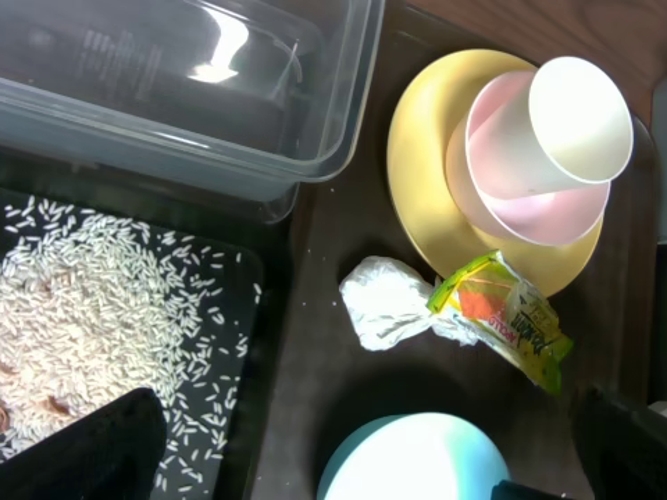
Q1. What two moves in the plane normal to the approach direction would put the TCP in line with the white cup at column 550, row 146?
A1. 4.2 in right, 0.5 in up

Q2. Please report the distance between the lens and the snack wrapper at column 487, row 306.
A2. 11.1 in

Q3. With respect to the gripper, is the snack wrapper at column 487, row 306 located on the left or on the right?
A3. right

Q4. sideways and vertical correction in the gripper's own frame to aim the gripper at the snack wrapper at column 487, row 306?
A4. 3.0 in right, 3.3 in down

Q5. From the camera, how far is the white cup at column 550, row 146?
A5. 10.1 in

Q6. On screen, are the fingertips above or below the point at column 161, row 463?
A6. above

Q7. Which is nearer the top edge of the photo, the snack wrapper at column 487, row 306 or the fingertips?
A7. the snack wrapper at column 487, row 306

